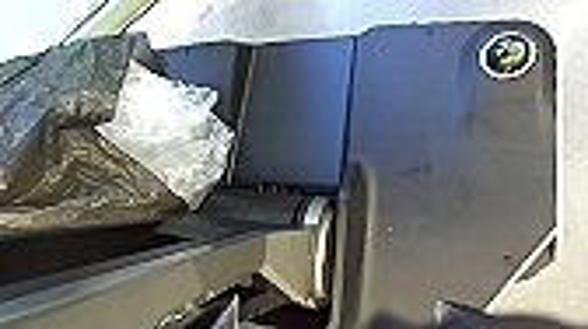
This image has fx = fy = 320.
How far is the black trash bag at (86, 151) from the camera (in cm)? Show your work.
Actual size ~ 17.1 cm
Opposite edges: (77, 42), (93, 220)
Size in the image = sqrt((93 - 77)**2 + (220 - 42)**2) = 179 px
Distance from the camera = focal length * actual size / size in the image = 320 * 17.1 / 179 = 30.6 cm
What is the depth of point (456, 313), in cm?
9.5
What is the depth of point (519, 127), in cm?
34.7
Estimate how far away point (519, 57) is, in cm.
35.1
